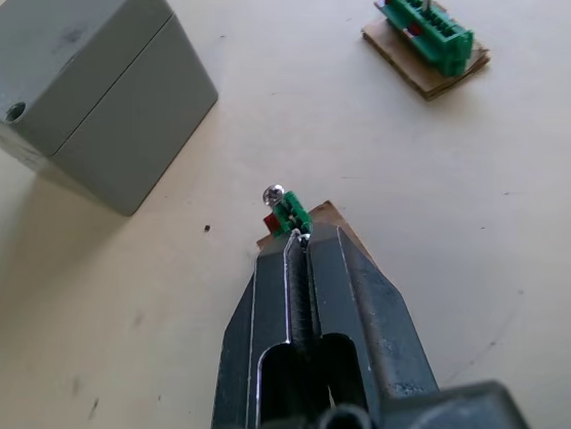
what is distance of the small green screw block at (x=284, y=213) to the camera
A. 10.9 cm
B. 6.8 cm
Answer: A. 10.9 cm
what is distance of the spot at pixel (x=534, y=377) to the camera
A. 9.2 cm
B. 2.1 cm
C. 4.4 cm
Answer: A. 9.2 cm
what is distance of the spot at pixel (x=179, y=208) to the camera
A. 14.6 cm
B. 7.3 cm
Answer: A. 14.6 cm
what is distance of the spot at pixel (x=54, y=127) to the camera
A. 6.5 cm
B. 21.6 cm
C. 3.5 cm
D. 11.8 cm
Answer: D. 11.8 cm
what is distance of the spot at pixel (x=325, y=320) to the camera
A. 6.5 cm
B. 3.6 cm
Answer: A. 6.5 cm
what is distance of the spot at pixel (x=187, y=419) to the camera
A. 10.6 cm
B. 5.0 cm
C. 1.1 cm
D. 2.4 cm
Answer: A. 10.6 cm
